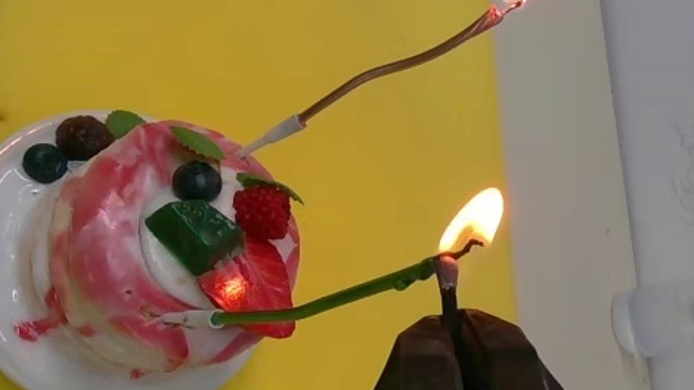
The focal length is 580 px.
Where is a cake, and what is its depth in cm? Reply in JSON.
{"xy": [104, 276], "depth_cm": 16.9}
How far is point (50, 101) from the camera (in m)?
0.231
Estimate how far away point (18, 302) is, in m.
0.196
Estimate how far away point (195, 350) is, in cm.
18.5
